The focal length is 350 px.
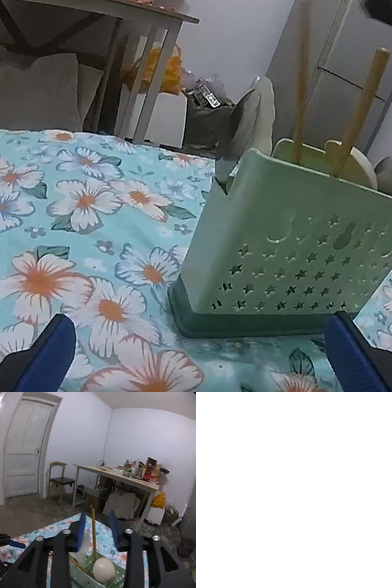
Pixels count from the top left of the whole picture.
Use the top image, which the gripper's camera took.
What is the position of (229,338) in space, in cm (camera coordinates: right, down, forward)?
(2.4, 10.5, 24.2)

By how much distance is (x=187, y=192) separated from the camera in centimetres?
40.5

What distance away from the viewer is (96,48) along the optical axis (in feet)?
5.626

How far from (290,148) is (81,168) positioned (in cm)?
21.7

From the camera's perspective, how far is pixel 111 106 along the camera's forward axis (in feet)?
5.752

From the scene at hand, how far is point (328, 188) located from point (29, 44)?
1.927 meters

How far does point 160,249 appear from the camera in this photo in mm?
299

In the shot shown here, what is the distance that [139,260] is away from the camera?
0.276 meters

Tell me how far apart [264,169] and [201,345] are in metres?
0.130

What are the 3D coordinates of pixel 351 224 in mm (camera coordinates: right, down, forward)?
(109, 19, 228)

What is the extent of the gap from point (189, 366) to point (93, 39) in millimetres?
1846

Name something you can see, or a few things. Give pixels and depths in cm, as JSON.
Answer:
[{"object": "grey refrigerator", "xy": [347, 40], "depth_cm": 170.5}, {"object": "floral tablecloth", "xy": [97, 228], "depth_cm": 28.9}, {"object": "green holder", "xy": [290, 239], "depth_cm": 21.8}]

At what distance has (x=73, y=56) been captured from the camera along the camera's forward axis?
1.402 metres

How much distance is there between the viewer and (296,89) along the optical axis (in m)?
1.966

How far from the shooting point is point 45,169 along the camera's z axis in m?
0.348

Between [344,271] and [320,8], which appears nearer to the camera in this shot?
[344,271]

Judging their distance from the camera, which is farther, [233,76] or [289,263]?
[233,76]

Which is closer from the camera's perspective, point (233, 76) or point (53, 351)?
point (53, 351)
